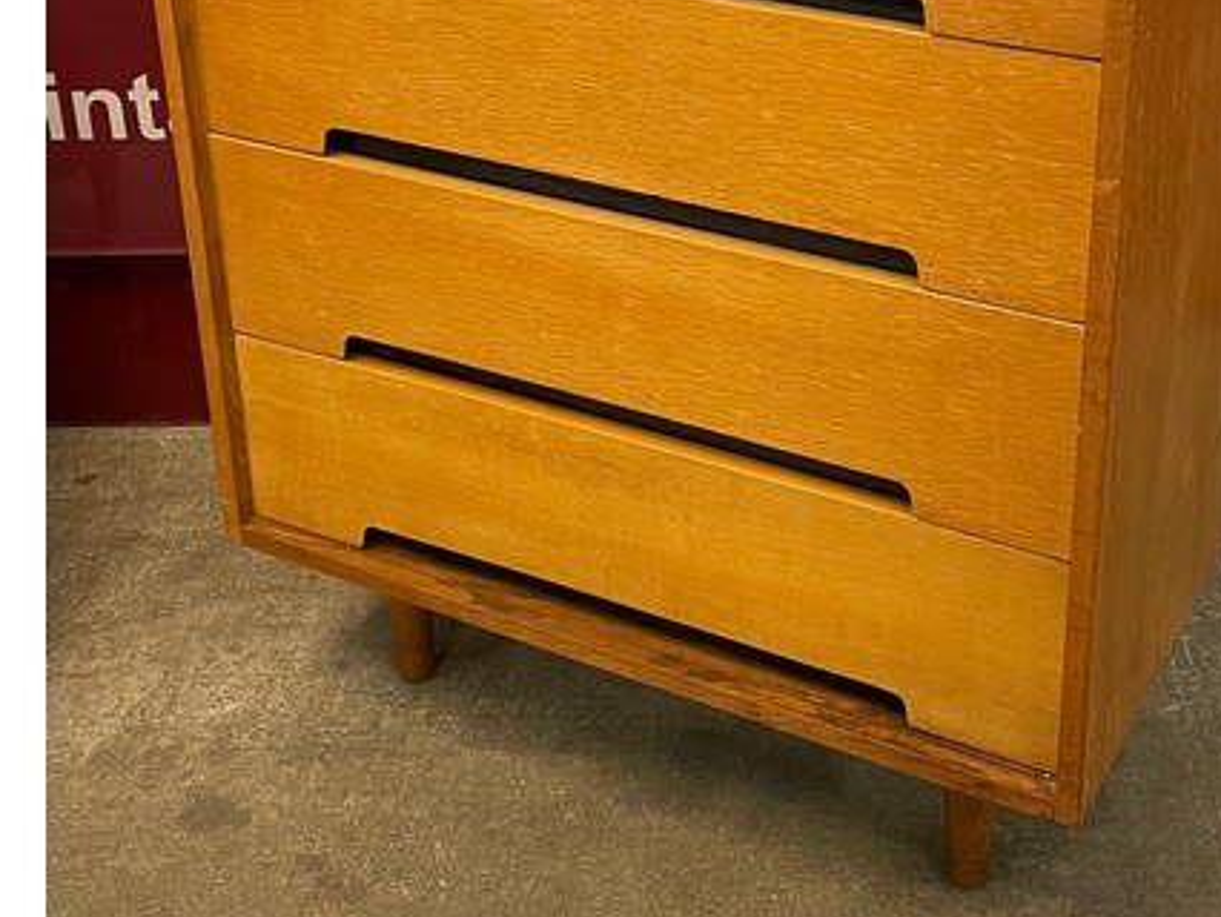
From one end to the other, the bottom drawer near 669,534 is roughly 64 cm.
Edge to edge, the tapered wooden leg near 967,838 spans 3 cm.
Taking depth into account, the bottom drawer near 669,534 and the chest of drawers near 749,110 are 36 cm apart.
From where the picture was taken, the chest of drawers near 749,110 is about 195 cm away.
